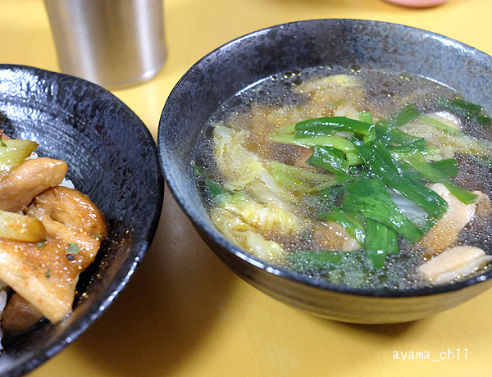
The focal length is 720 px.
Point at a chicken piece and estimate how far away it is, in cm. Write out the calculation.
Position in the image: (451, 220)
Endpoints: (425, 256), (477, 191)
Size in pixels = √((477 - 425)² + (256 - 191)²) = 83 px
True size ≈ 3.4 cm
Depth = focal length · true size / size in pixels = 720 · 3.4 / 83 = 29.5 cm
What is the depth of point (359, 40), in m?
0.379
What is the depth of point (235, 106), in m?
0.361
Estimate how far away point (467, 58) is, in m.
0.357
